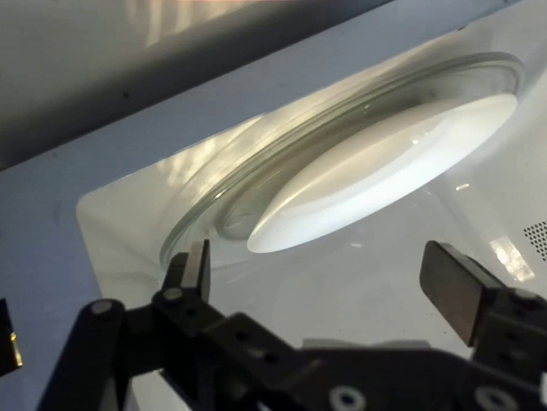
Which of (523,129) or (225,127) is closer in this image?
(225,127)

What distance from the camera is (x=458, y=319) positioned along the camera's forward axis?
0.463 ft

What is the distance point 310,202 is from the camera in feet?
0.937

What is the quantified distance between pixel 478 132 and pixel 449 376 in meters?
0.242

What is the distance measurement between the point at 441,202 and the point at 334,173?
0.216m

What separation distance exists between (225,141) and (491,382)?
0.133 metres

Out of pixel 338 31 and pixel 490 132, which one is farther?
pixel 490 132

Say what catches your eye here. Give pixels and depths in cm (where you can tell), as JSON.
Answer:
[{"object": "clear glass turntable", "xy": [215, 196]}, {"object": "white dish", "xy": [386, 177], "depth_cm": 32.6}]

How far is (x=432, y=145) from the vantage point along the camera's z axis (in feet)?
0.980

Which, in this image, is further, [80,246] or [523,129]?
[523,129]

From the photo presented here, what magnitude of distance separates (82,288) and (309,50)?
144mm

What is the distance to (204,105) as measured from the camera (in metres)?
0.175

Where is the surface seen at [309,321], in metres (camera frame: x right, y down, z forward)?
(0.036, 0.120, 0.408)

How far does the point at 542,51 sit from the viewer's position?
24.3 cm

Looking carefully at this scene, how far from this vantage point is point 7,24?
4.88 inches

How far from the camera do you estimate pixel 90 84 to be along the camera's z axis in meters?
0.164

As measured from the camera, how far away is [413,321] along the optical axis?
1.337 feet

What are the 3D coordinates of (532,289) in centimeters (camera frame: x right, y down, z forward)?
(23.3, 7.6, 37.7)
